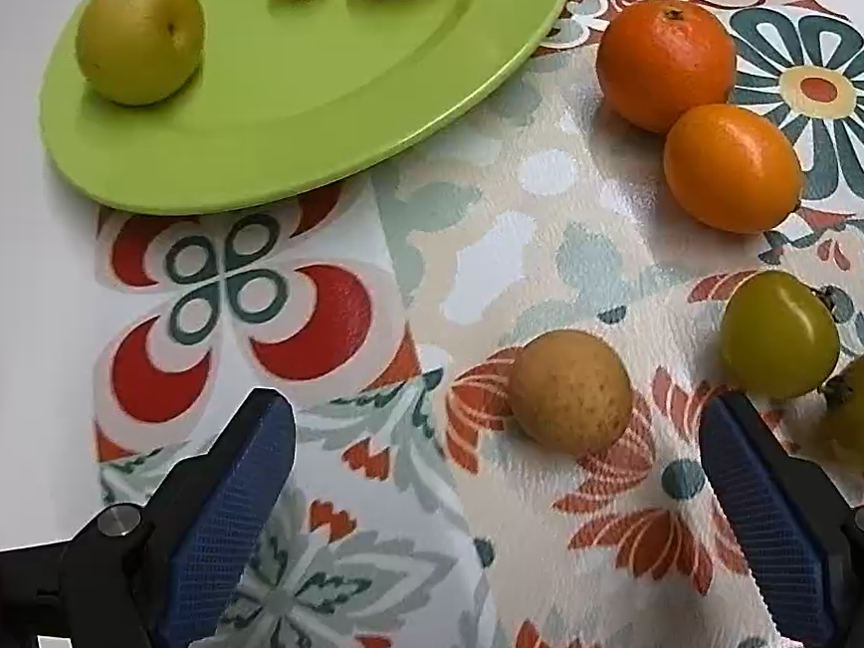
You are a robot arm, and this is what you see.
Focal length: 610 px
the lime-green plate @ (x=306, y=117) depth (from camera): 0.180 m
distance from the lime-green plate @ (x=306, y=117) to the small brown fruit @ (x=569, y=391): 0.116 m
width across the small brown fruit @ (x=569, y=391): 0.027 m
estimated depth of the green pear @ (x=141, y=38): 0.169 m
